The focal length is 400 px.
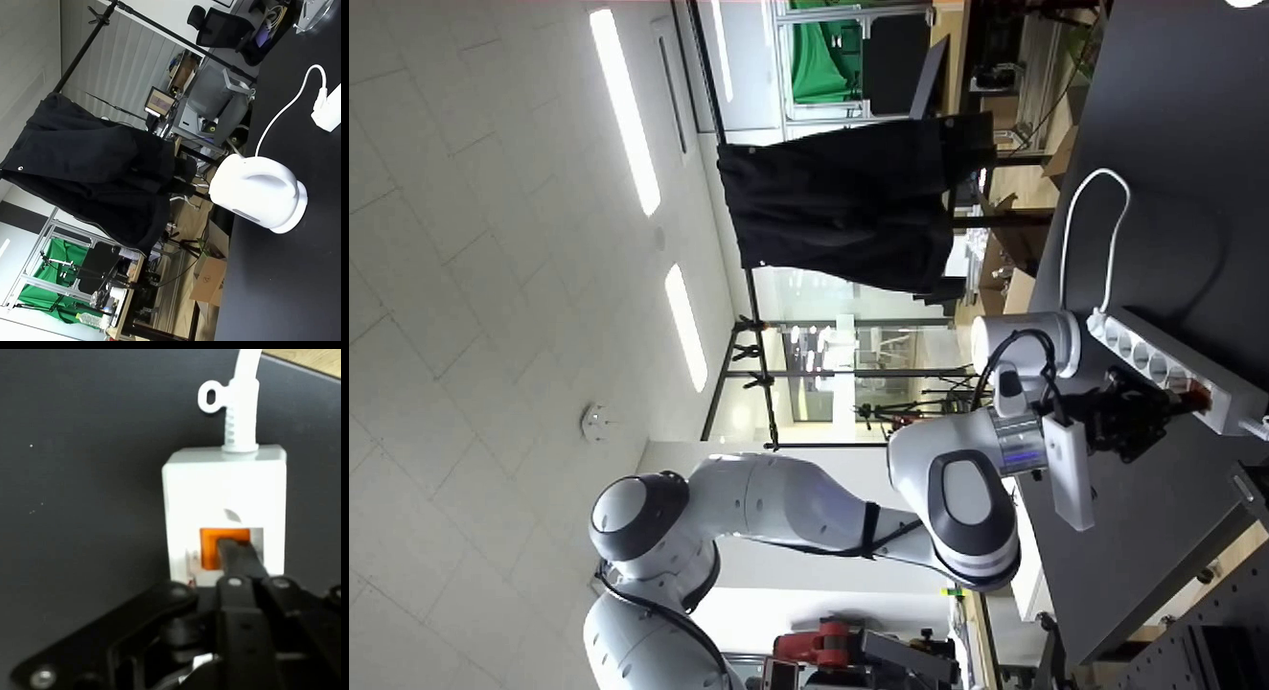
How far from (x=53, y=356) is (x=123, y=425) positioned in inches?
1.88

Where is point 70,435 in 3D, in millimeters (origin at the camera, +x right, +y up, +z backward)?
(-53, 44, -210)

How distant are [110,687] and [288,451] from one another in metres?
0.14

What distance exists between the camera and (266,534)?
166mm

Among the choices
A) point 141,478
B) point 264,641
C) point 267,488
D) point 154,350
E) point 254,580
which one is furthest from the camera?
point 141,478

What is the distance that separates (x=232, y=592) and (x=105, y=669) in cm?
4.8

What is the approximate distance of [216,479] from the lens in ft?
0.53

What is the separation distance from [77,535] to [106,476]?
4.2 centimetres

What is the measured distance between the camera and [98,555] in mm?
233

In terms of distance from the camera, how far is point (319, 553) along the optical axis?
0.664 feet

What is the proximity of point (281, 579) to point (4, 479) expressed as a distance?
16.9 cm

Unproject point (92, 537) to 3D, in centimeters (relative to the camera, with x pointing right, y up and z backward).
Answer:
(-4.5, -1.0, -22.9)

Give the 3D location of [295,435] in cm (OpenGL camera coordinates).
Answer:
(5.7, 3.8, -18.5)

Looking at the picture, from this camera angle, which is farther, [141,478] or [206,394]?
[141,478]

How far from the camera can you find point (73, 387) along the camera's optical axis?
201mm

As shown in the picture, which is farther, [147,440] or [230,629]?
[147,440]

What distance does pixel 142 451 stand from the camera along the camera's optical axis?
0.20 metres

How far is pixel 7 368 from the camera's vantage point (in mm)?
206

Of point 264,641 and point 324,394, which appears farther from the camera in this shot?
point 324,394

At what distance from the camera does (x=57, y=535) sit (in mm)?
234

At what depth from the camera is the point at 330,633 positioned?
0.10 m

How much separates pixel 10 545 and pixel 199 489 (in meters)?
0.14

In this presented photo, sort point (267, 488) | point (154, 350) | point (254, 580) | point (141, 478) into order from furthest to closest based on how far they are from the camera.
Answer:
point (141, 478) > point (154, 350) > point (267, 488) > point (254, 580)
